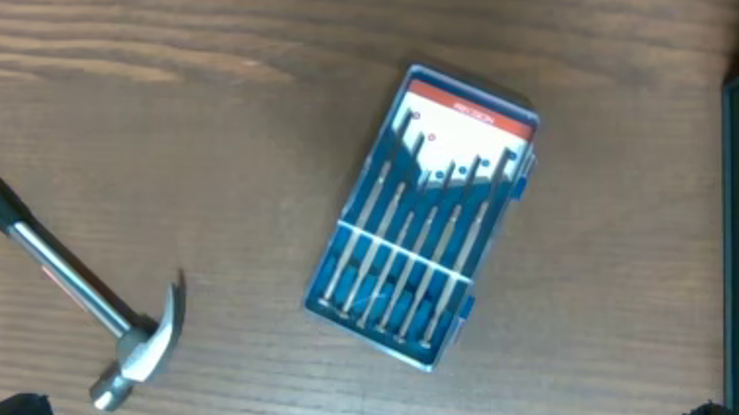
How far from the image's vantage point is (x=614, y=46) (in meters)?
0.319

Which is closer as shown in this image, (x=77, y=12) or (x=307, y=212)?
(x=307, y=212)

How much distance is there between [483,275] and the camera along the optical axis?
0.309 m

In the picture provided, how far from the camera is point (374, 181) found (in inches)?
12.18

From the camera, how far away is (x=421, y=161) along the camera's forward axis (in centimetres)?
31.1

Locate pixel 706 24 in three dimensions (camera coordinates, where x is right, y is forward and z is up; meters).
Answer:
(0.170, 0.317, 0.092)

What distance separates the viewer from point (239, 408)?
308 mm

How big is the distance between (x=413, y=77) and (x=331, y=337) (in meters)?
0.135

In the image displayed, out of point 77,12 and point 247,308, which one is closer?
point 247,308

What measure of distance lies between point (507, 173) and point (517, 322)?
7.2cm

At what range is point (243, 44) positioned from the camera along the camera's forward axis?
33.1 cm

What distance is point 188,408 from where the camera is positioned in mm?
310

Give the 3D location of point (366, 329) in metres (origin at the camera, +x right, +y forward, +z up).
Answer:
(-0.001, 0.300, -0.058)

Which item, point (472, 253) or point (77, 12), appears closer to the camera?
point (472, 253)

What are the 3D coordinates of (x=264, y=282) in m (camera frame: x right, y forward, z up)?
(-0.052, 0.315, -0.037)

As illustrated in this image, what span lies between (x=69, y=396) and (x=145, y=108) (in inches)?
5.89

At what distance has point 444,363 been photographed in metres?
0.305

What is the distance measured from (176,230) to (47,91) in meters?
0.104

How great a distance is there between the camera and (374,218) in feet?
1.005

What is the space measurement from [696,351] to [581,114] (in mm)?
126

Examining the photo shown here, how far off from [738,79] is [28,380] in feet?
1.234
